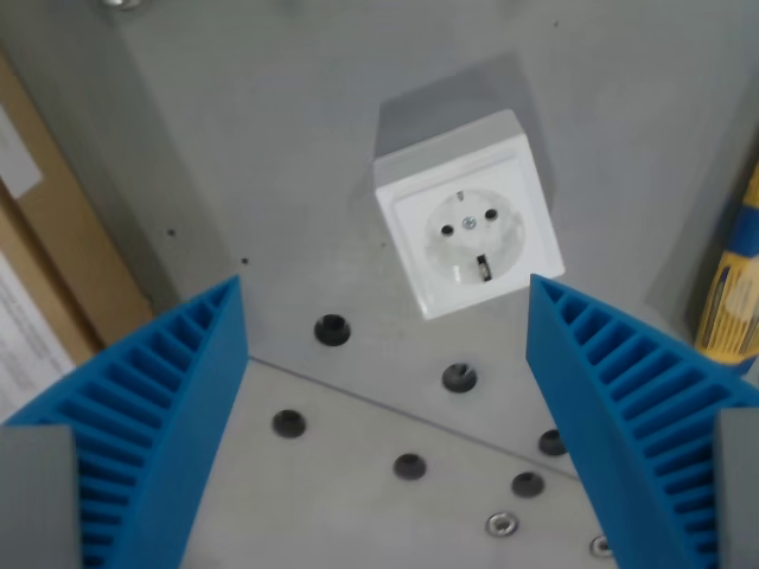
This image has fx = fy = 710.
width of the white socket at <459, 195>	6.1 cm
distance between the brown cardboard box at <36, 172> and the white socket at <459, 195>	17.1 cm
